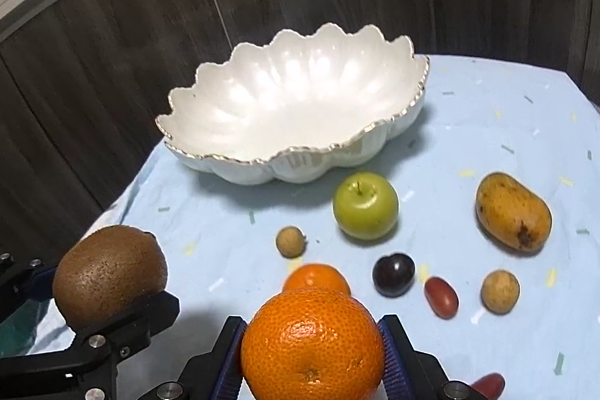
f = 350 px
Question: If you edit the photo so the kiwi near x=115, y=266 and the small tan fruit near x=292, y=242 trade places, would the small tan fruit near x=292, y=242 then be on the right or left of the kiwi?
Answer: Left.

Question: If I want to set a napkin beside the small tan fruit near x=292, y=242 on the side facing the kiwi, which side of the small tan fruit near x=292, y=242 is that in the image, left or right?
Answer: Left.

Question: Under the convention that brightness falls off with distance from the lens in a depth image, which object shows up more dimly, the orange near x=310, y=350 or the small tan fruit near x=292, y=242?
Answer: The small tan fruit.

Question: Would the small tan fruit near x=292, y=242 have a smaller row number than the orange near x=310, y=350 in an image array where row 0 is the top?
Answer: Yes.

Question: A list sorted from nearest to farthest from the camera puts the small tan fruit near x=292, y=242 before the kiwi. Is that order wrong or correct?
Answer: Wrong.

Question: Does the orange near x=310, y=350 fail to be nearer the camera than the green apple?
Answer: No.

